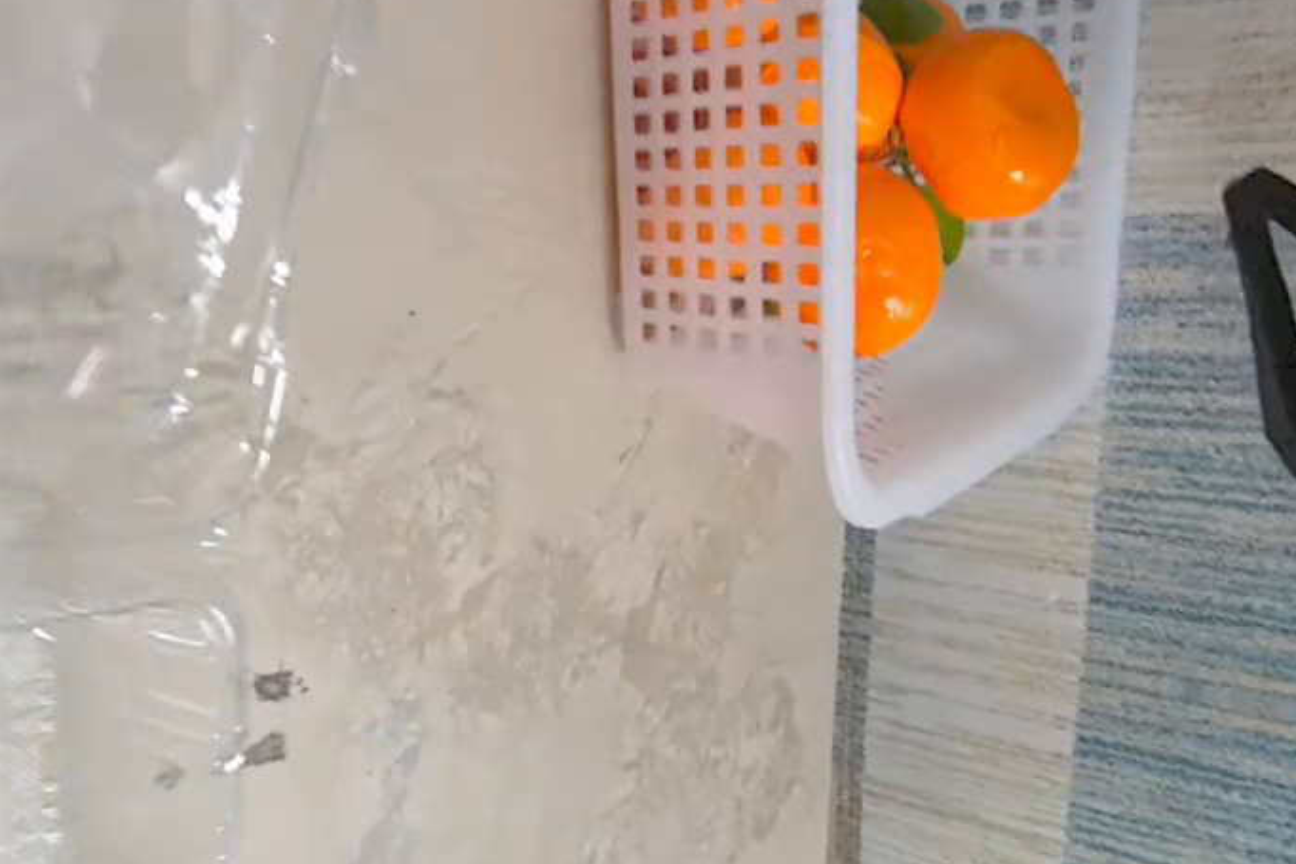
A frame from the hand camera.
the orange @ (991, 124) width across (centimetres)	5.9
